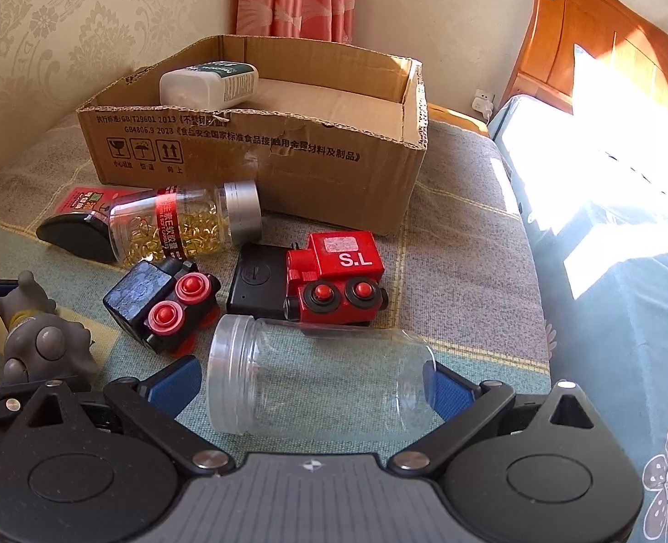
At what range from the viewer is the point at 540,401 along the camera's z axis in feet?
0.258

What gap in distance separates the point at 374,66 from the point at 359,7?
1.049 meters

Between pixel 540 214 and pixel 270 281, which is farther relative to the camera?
pixel 540 214

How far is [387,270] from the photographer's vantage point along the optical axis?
22.4cm

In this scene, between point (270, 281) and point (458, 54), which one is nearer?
point (270, 281)

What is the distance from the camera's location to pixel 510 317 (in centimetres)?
21.6

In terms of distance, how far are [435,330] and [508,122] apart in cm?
117.4

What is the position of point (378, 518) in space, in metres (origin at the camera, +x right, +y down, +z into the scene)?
(0.008, 0.038, 0.042)

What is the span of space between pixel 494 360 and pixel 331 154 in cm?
16.0

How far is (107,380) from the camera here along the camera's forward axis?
0.148 metres

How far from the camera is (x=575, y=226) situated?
1.982ft

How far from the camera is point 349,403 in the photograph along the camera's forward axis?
120mm

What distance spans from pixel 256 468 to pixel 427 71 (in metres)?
1.500

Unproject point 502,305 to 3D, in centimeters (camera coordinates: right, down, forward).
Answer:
(12.0, 2.3, 22.1)

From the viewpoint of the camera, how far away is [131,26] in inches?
14.78

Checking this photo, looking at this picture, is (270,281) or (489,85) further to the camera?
(489,85)

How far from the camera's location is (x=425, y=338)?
0.645 ft

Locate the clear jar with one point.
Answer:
(314,375)
